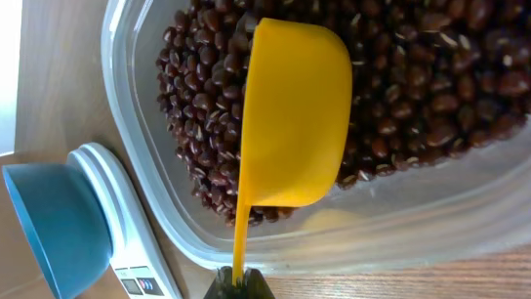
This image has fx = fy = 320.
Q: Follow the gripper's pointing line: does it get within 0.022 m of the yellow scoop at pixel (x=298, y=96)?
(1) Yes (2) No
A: (2)
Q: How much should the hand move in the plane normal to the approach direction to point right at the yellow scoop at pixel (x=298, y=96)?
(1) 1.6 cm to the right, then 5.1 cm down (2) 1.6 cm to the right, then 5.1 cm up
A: (2)
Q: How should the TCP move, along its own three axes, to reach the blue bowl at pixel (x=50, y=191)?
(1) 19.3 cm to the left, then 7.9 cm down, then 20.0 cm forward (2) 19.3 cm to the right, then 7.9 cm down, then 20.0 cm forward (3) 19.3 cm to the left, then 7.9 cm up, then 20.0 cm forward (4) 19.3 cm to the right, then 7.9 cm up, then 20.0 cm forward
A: (1)
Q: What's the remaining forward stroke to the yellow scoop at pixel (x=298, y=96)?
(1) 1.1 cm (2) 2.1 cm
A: (2)
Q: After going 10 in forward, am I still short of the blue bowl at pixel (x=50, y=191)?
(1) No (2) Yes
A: (1)
